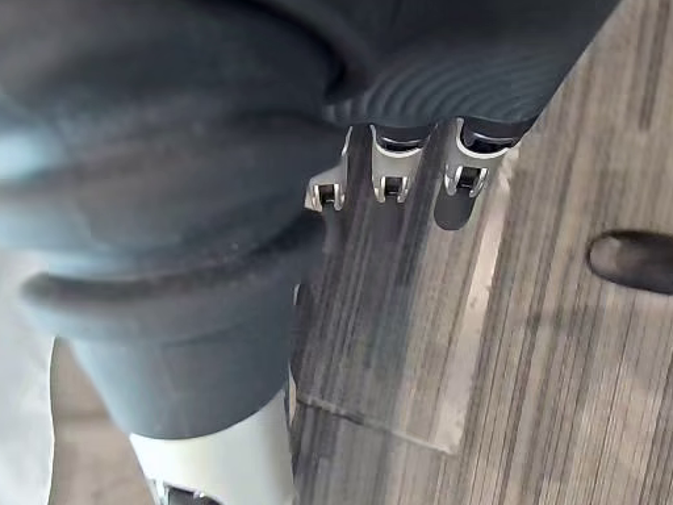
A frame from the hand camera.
Tell me whether the spot at pixel (492, 314) is closer to the camera than the spot at pixel (47, 67).
Answer:
No
Estimate depth: the spot at pixel (63, 96).
Answer:
Roughly 4.0 centimetres
Would you say the spot at pixel (621, 70) or the spot at pixel (337, 504) is farther from the camera?
Answer:
The spot at pixel (337, 504)
